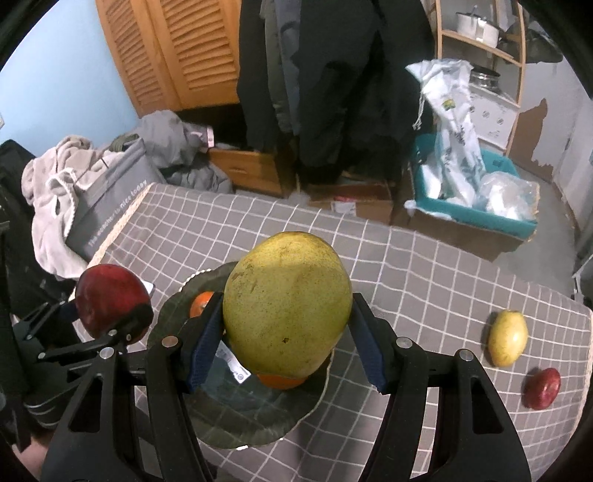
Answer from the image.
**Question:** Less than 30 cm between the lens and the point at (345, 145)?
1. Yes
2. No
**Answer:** 2

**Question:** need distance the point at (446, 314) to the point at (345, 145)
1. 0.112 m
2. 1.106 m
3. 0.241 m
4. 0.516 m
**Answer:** 4

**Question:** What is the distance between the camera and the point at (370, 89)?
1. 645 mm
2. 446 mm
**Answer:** 2

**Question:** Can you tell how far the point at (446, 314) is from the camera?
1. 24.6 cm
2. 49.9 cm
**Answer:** 1

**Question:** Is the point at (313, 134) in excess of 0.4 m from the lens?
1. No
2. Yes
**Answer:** 2

